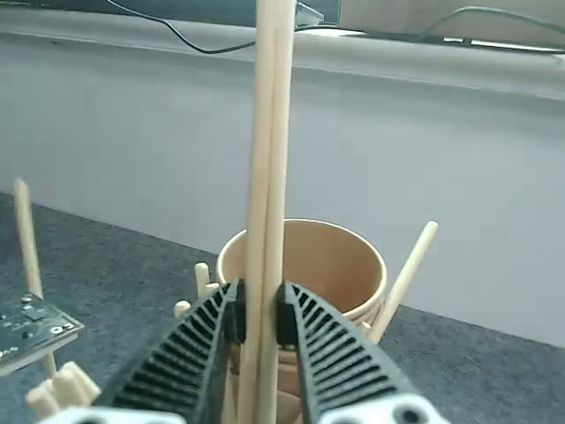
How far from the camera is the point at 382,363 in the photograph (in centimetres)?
8.8

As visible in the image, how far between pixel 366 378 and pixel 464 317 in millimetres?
911

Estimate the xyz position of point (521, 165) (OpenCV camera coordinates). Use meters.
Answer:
(0.408, -0.084, 0.716)

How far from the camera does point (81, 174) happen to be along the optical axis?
3.820 ft

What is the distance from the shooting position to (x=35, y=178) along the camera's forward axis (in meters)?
1.250

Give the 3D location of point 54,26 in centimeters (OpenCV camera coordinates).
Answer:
(-55.6, -43.2, 92.5)

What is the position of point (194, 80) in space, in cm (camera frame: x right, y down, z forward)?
(-22.2, -29.5, 89.6)

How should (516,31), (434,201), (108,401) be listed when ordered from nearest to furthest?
(108,401) < (516,31) < (434,201)

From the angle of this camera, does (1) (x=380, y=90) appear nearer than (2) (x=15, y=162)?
Yes

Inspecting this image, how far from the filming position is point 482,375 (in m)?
0.755

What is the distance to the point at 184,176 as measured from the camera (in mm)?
1024

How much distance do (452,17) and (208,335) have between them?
69.7cm

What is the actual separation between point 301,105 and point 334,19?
17.9cm

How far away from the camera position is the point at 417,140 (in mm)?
773

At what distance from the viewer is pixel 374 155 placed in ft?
2.691

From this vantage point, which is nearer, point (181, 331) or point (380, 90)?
point (181, 331)

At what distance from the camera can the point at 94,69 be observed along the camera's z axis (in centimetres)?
99.0

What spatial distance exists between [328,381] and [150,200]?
109.6 cm

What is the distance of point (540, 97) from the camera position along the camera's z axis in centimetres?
65.3

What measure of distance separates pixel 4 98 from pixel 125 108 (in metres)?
0.441

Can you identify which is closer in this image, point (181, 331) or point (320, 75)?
point (181, 331)

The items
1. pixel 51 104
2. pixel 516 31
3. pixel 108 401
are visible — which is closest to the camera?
pixel 108 401

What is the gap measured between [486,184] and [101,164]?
0.974 metres
